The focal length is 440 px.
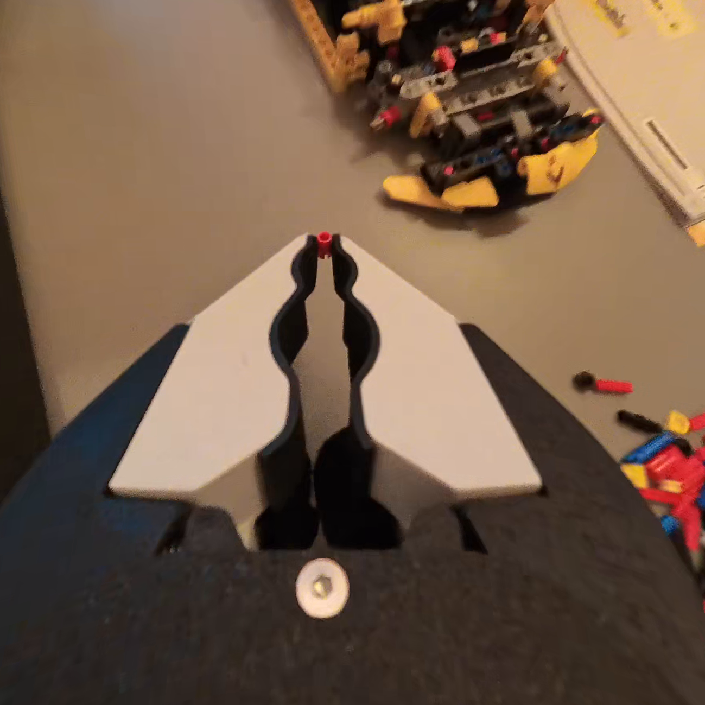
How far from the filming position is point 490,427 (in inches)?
3.03

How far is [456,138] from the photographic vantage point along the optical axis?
0.184m

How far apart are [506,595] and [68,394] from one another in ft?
0.542

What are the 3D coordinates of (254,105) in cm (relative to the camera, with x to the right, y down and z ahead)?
(-4.8, -12.2, 19.5)

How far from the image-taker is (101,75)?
18.5cm

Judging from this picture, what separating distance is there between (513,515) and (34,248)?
0.641ft

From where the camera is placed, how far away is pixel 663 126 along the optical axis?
22.8 centimetres

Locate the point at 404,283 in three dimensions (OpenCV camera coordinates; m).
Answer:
(0.013, -0.018, 0.108)

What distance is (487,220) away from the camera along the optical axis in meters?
0.204

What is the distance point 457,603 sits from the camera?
2.12 inches

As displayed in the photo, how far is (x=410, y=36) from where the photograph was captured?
0.193 metres

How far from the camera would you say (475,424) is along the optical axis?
77 mm

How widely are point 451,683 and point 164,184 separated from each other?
0.195 m

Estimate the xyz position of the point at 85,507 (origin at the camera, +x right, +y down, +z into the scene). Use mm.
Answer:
(-38, 21, 64)

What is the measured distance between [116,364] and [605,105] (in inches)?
10.75

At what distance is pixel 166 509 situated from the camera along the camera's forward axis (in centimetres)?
6.4
